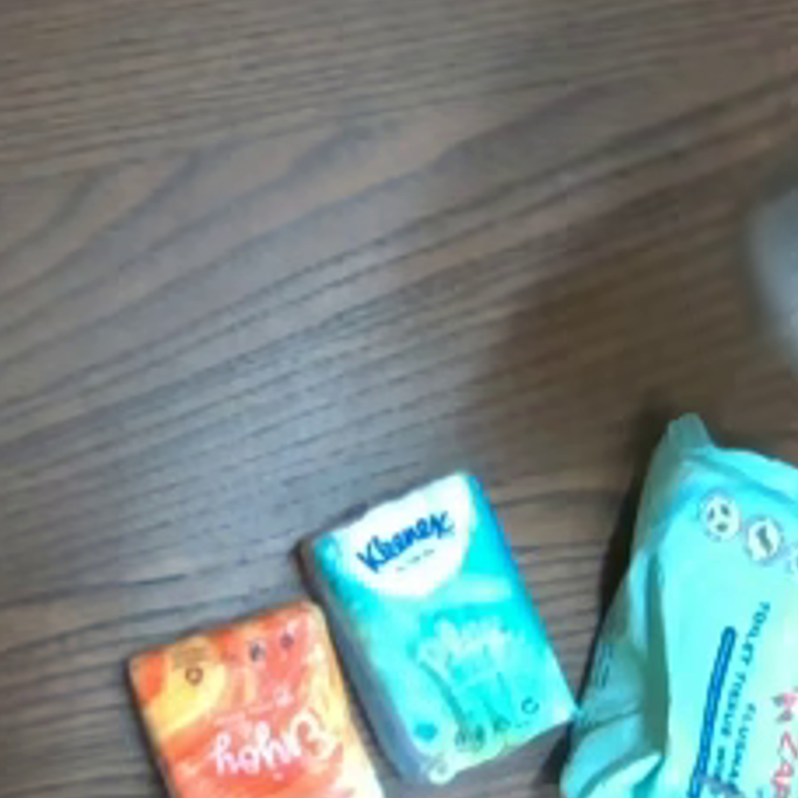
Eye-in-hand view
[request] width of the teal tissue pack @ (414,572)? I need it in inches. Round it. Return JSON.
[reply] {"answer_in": 2}
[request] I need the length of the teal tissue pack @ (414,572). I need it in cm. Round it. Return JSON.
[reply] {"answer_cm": 7}
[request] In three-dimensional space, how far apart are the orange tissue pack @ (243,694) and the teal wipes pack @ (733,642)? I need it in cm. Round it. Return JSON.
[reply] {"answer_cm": 14}
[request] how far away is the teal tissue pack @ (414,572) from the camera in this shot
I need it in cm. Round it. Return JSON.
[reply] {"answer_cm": 30}
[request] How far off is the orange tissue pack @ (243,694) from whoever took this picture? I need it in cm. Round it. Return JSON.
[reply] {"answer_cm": 29}
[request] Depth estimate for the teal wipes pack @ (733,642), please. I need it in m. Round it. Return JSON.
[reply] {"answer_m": 0.31}
